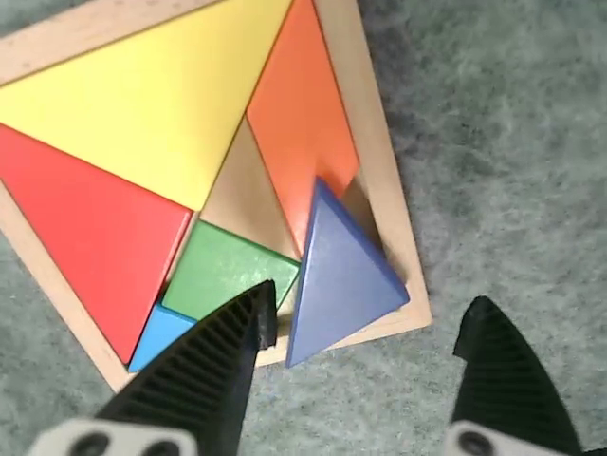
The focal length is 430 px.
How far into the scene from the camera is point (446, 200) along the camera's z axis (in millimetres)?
136

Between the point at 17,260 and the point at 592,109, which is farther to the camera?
the point at 17,260

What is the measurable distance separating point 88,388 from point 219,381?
0.129 m

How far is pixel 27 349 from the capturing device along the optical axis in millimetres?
181

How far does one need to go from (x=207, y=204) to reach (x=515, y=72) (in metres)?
0.095

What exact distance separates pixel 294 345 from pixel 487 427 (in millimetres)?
74

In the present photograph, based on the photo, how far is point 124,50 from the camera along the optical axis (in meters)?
0.116

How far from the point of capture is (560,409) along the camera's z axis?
80 mm

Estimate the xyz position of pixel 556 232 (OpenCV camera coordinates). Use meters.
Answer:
(0.082, 0.003, 0.137)

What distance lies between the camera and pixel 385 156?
120mm

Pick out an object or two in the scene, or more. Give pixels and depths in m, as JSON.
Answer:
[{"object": "red triangle", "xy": [85, 218], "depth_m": 0.139}, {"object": "small blue triangle", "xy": [162, 332], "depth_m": 0.153}, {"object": "purple triangle", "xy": [338, 275], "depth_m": 0.129}, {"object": "green square", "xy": [227, 271], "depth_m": 0.141}, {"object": "yellow triangle", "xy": [152, 105], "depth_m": 0.122}]

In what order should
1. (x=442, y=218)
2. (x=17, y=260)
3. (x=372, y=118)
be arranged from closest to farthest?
1. (x=372, y=118)
2. (x=442, y=218)
3. (x=17, y=260)

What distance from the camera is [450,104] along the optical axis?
0.123 m

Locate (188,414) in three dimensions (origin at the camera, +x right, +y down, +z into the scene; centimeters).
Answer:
(-2.1, 3.6, 8.1)

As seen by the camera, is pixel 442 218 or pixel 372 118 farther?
pixel 442 218

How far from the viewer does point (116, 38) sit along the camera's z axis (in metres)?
0.115

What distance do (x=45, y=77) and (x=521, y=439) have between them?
5.61 inches

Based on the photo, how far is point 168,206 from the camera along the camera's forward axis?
0.134 meters
